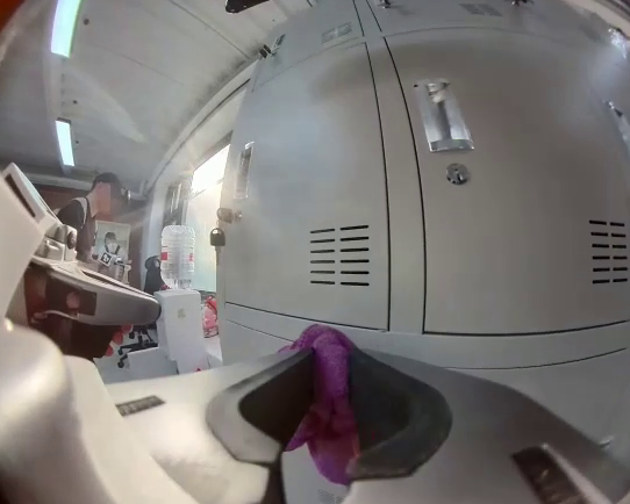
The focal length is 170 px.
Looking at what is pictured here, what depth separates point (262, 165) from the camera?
9.86 inches

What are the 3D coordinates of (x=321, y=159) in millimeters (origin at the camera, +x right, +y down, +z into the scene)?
(6, -109, 194)

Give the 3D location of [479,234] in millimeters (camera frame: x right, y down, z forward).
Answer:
(132, -16, 107)

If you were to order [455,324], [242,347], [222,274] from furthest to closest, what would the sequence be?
[222,274] → [242,347] → [455,324]

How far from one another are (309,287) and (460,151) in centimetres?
20.2

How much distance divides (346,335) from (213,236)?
214 millimetres

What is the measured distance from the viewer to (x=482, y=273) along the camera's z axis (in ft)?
0.338

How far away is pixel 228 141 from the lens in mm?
1834

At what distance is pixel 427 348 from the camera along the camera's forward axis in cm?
12.0

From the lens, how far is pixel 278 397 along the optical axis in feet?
0.214

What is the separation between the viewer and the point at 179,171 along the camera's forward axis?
8.017ft

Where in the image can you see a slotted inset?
(556, 486)

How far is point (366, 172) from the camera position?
6.43 inches

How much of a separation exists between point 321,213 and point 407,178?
93 millimetres

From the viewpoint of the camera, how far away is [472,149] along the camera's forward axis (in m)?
0.109

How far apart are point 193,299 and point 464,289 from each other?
1.448 m

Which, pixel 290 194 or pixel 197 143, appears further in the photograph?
pixel 197 143

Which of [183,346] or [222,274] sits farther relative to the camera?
[183,346]
